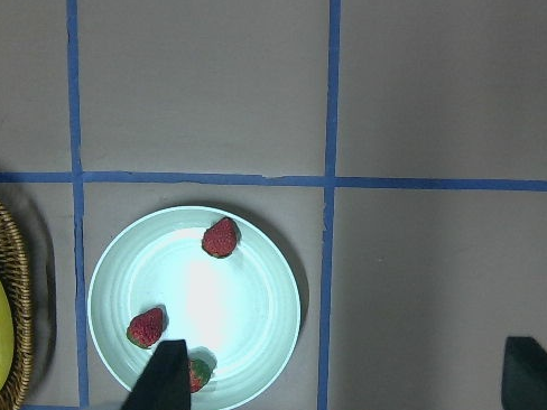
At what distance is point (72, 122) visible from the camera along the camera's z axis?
504mm

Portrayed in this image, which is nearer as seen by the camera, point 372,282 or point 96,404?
point 372,282

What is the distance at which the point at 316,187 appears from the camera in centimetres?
49.0

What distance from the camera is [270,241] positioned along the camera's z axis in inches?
18.55

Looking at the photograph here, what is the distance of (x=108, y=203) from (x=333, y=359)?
0.263 meters

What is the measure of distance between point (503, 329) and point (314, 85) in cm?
29.3

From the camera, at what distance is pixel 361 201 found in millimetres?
487

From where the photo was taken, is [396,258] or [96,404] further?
[96,404]

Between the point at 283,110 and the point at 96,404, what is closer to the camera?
the point at 283,110

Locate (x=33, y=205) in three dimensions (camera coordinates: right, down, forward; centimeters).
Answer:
(-22.8, 0.1, 51.5)

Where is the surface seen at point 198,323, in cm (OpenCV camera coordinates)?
(-7.1, 11.4, 50.5)

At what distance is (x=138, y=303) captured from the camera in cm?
50.6

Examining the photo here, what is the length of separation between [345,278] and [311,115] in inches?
6.14

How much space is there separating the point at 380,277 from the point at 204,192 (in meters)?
0.185

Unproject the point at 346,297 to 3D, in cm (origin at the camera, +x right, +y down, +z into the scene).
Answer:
(7.0, 8.9, 49.7)

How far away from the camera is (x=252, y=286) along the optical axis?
495 millimetres

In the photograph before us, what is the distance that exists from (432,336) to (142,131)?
336 mm

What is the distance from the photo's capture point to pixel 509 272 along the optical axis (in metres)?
0.481

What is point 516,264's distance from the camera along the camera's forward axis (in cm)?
48.0

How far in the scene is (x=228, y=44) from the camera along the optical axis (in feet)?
1.589

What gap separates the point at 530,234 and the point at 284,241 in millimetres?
232
